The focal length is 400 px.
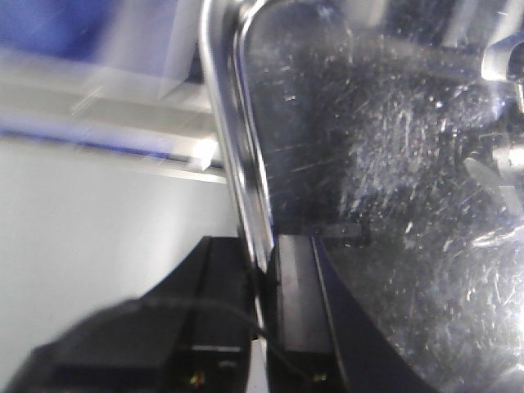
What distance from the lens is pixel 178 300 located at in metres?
0.079

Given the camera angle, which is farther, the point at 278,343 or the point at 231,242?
the point at 231,242

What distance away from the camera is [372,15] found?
157mm

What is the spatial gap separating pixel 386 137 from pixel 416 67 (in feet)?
0.096

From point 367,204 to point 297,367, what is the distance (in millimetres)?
109

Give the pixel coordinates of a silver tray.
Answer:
[377,163]

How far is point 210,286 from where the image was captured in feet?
0.294

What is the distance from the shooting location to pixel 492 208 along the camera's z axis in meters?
0.176

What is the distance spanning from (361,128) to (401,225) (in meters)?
0.045

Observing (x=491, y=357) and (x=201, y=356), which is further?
(x=491, y=357)

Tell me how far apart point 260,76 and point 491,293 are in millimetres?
140

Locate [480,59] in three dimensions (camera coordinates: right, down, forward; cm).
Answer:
(9.3, -4.9, 16.6)

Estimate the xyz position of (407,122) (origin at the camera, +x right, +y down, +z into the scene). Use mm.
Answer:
(64, -23, 168)

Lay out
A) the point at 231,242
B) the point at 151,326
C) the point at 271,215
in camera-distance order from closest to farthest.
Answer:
the point at 151,326 → the point at 231,242 → the point at 271,215

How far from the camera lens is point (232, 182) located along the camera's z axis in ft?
0.481

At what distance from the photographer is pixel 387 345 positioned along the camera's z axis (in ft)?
0.242

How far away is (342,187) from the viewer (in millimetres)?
168

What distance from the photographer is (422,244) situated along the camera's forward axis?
17.5 cm
